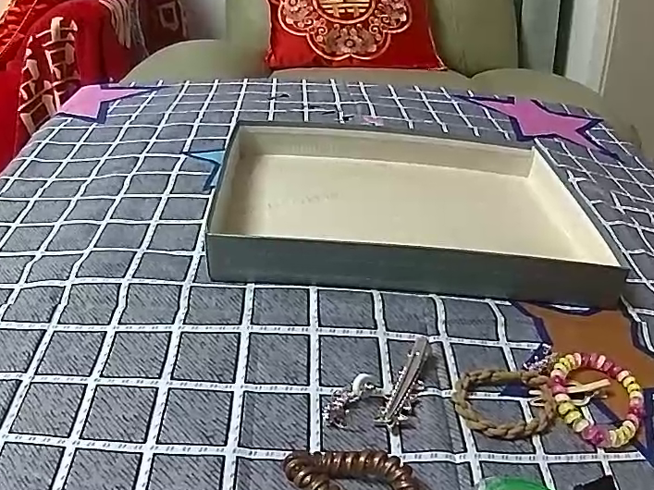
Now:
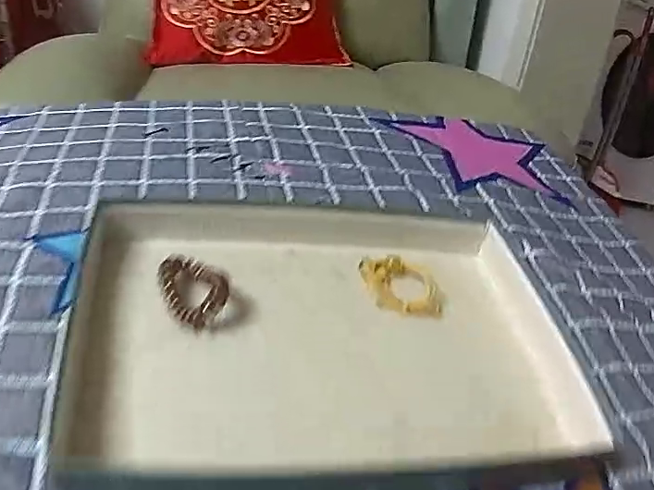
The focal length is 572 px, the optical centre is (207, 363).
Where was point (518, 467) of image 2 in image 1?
[545, 269]
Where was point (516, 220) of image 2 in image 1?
[566, 162]
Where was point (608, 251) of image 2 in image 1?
[647, 189]
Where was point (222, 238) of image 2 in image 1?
[329, 155]
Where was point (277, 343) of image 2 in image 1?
[368, 207]
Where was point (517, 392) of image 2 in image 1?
[551, 250]
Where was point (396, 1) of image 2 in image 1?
[485, 14]
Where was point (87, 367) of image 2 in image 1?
[231, 210]
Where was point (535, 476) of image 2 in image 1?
[558, 285]
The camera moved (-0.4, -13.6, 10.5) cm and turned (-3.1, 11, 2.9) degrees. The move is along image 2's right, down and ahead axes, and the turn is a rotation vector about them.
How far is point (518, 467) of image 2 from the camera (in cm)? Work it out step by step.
Same point in image 1: (545, 269)
Lens distortion: too large to triangulate
Estimated depth ≈ 24.0 cm
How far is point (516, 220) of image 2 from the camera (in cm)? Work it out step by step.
Same point in image 1: (566, 162)
Lens distortion: too large to triangulate
Estimated depth ≈ 45.2 cm
